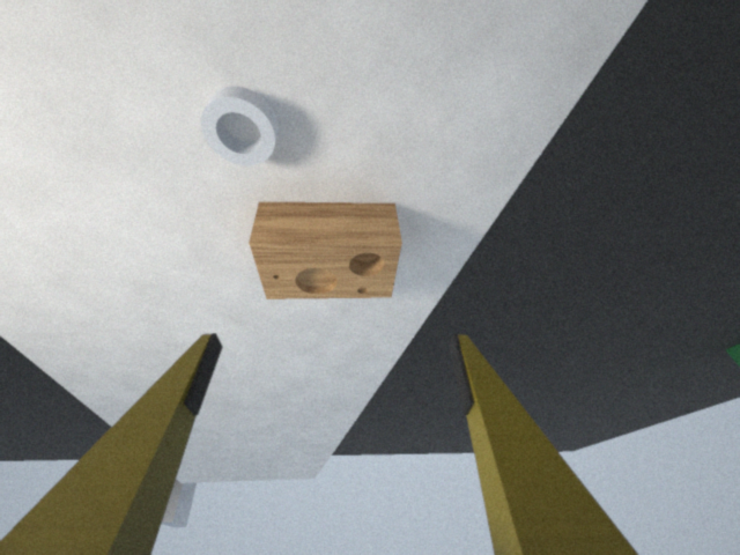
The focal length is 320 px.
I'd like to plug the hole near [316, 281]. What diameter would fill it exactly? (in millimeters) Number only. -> 42
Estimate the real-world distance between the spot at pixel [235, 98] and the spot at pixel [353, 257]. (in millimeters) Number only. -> 150
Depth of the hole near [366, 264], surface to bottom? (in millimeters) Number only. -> 21
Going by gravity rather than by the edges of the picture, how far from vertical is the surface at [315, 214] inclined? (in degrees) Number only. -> 0
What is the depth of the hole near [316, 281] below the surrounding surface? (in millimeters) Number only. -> 8
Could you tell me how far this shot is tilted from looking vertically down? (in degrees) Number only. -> 51
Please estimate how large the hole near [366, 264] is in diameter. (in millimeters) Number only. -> 34
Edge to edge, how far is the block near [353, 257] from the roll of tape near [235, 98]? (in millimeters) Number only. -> 50
